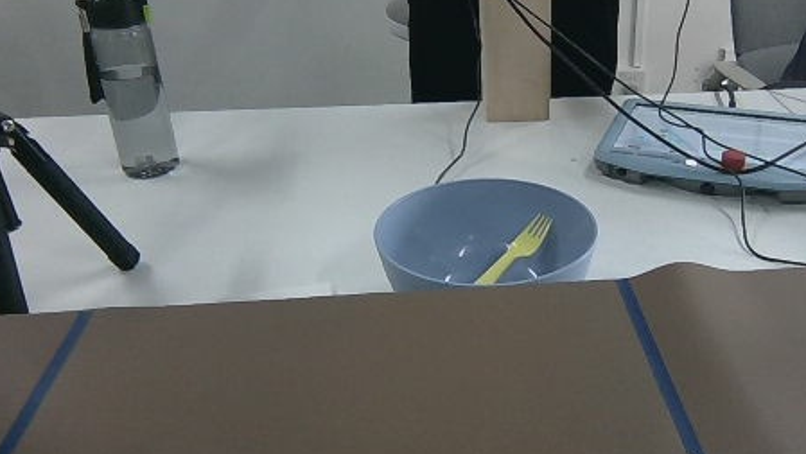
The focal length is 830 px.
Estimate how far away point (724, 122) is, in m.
1.121
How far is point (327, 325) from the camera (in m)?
0.592
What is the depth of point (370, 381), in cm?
54.0
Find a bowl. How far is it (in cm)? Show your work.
Pixel: (446, 232)
Edge pixels: (374, 239), (596, 225)
Span in pixels = √((596 − 374)² + (239 − 225)²) = 222 px
True span ≈ 19.5 cm
Depth = focal length × true span ÷ span in pixels = 830 × 19.5 ÷ 222 = 72.9 cm
